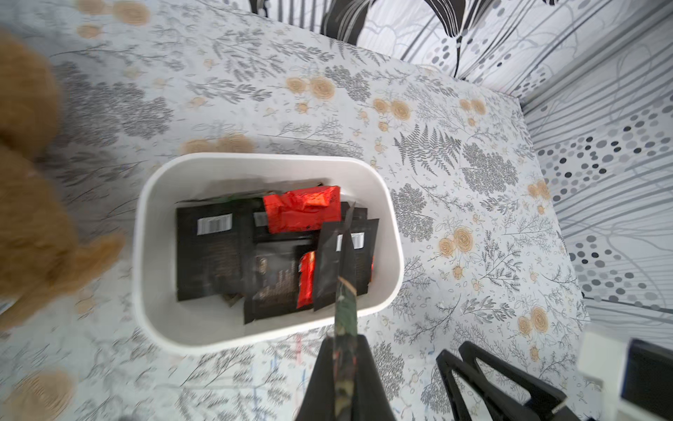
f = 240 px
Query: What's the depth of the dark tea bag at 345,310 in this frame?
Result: Around 8.5 centimetres.
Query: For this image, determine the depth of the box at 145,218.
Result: Around 19.1 centimetres.
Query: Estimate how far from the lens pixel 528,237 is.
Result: Around 44.6 centimetres.
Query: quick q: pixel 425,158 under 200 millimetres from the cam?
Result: Nope.
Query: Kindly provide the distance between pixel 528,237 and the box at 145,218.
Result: Around 57.6 centimetres.
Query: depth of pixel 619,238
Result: Around 46.1 centimetres.
